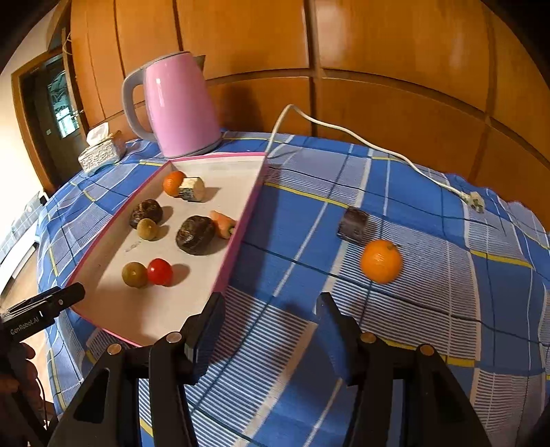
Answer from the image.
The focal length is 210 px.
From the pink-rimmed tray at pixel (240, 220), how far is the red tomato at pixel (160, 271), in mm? Somewhere around 89 mm.
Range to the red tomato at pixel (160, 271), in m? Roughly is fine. Close to 0.17 m.
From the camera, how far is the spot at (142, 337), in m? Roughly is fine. Its depth is about 0.15 m.
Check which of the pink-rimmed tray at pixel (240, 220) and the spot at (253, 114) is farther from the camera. The spot at (253, 114) is the more distant one.
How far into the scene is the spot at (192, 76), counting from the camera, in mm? It's roughly 301 mm from the lens.
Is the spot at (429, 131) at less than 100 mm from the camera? no
